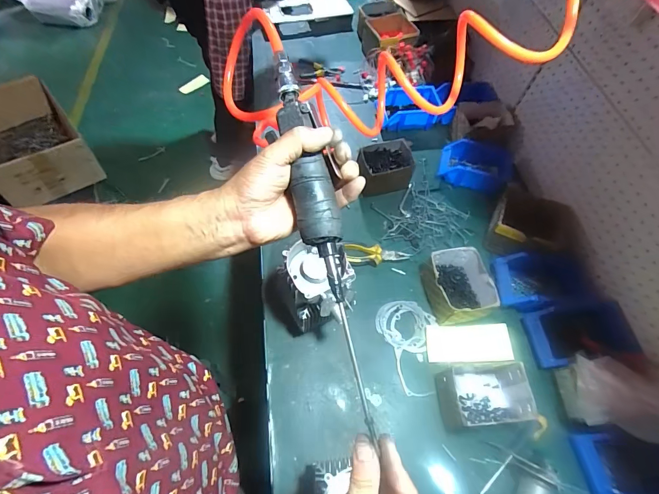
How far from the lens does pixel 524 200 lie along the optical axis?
877mm

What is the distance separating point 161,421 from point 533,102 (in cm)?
111.7

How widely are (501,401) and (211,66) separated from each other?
1377 mm

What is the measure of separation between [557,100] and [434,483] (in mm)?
913

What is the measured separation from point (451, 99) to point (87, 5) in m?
2.586

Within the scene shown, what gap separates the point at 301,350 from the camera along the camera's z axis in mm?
786

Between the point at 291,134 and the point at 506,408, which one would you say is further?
the point at 506,408

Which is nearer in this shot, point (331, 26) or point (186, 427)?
point (186, 427)

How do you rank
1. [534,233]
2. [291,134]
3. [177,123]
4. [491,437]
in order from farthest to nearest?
[177,123]
[534,233]
[491,437]
[291,134]

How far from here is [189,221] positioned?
338 mm

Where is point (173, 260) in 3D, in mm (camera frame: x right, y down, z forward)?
(-153, 13, 352)

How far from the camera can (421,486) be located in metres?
0.681

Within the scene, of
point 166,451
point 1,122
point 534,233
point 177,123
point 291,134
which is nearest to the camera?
point 166,451

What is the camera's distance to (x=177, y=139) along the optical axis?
2020 mm

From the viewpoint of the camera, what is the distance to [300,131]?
0.329 m

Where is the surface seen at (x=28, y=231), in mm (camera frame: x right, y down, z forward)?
(-264, -14, 312)

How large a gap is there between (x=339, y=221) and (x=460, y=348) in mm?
576

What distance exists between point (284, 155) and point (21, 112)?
4.695 feet

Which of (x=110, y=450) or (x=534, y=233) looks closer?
(x=110, y=450)

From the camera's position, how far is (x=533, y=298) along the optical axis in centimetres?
79.0

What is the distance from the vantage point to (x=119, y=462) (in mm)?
223

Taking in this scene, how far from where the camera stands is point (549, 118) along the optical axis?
929 mm

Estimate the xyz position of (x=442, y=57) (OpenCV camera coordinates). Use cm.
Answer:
(38.8, -65.2, 123.4)
